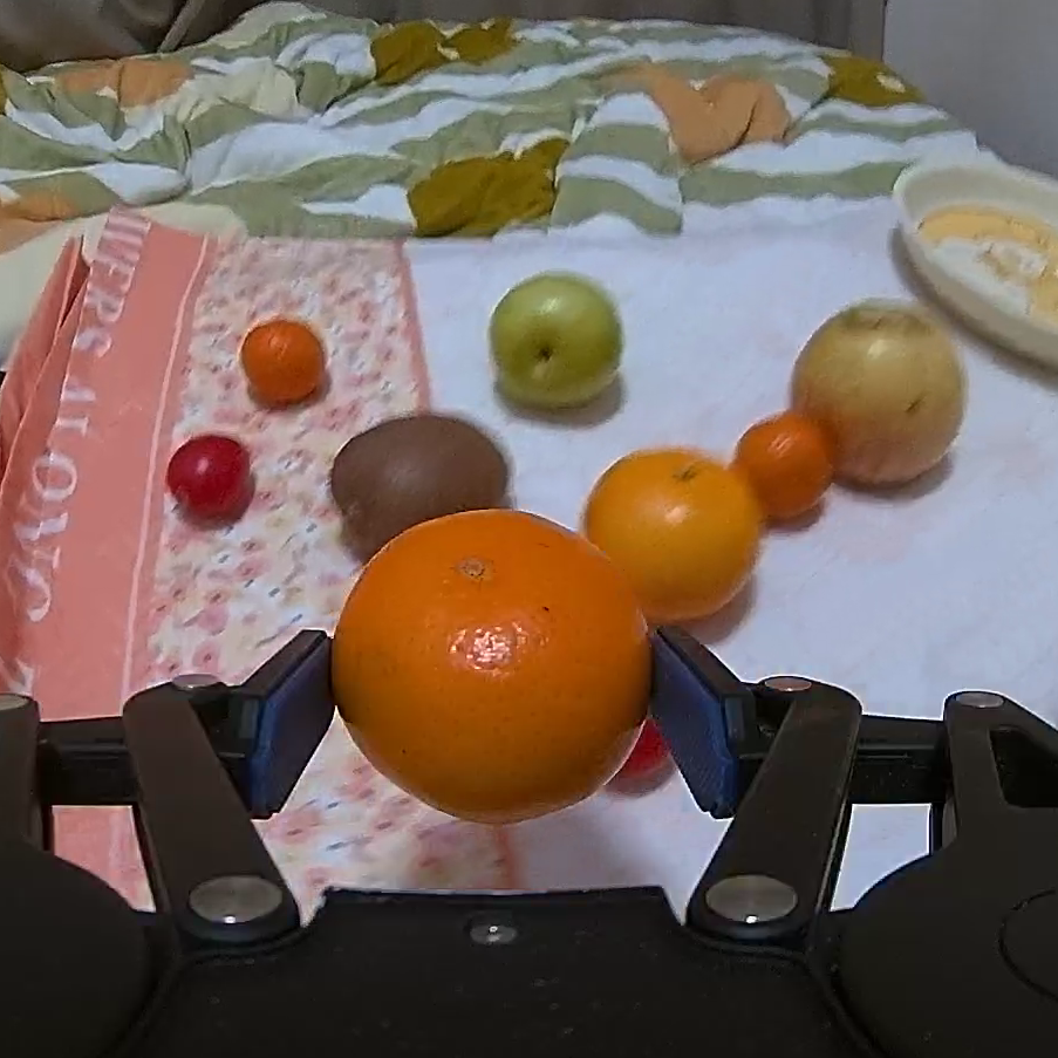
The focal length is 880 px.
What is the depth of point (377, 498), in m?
0.28
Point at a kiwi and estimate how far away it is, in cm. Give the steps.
Pixel: (411, 470)
Edge pixels: (336, 504), (496, 444)
Apparent span = √((496 − 336)² + (504 − 444)²) = 171 px
True span ≈ 5.8 cm
Distance = focal length × true span / apparent span = 880 × 5.8 / 171 = 29.8 cm
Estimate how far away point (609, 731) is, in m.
0.13
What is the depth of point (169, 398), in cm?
36.5
